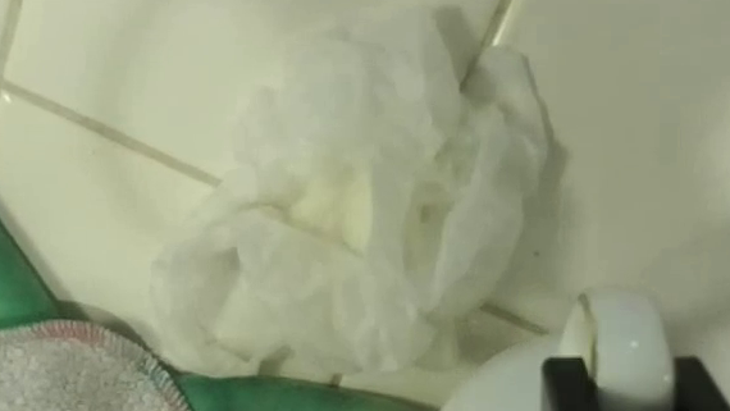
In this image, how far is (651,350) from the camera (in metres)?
0.154

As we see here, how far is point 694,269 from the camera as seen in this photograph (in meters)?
0.238

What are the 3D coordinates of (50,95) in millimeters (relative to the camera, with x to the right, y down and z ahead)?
(-82, -28, 261)

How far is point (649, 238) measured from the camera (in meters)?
0.239

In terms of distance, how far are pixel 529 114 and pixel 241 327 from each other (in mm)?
97

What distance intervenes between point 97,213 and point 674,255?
0.512 ft

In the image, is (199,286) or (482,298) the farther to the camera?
(199,286)

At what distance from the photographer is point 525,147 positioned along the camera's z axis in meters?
0.231

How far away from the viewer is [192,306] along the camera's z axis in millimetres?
263

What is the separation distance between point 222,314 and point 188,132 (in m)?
0.050

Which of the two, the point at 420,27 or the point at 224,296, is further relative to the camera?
the point at 224,296

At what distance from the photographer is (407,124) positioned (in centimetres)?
22.8

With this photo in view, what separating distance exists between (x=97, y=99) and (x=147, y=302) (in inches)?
2.25

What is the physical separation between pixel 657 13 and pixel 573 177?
0.044 m

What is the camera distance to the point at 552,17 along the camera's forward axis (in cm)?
23.0

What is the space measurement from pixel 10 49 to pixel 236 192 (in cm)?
6.8

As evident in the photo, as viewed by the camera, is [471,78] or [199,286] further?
[199,286]

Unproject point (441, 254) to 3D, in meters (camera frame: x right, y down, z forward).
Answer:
(0.019, 0.012, 0.226)

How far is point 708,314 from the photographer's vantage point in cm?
24.0

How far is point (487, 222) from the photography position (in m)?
0.226

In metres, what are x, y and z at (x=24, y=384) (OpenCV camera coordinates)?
(-0.091, 0.049, 0.260)
